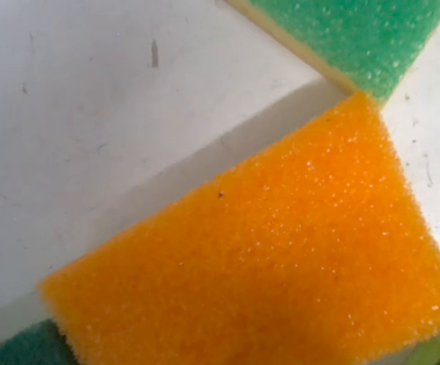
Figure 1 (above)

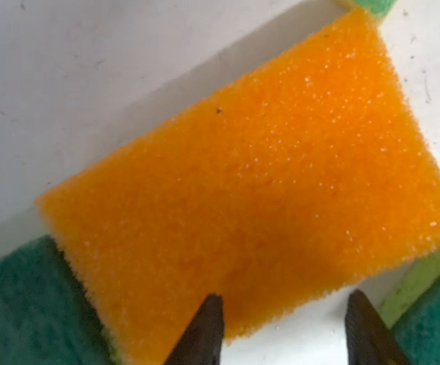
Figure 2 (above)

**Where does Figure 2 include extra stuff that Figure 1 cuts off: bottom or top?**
bottom

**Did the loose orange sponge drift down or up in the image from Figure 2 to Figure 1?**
down

